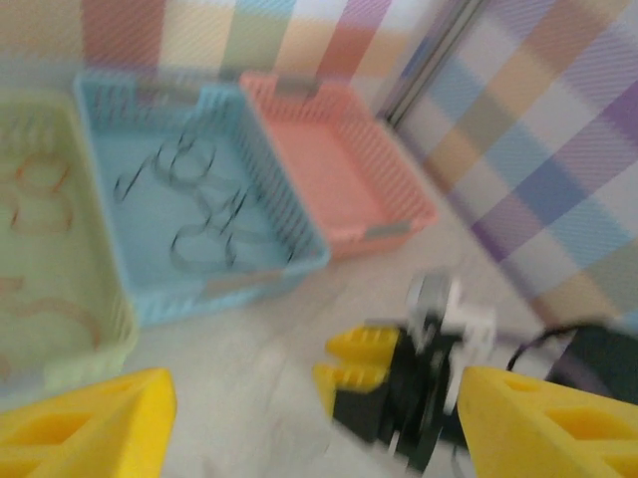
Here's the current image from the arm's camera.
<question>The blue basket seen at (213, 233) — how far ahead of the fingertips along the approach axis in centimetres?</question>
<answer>36.6 cm</answer>
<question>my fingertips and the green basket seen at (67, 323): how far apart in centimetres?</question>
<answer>35.0 cm</answer>
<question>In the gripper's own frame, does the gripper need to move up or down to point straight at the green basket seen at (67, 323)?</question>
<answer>down</answer>
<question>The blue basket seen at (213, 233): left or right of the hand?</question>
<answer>left</answer>
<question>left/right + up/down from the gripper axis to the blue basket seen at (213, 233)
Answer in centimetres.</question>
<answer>left by 12.1 cm, down by 13.0 cm</answer>
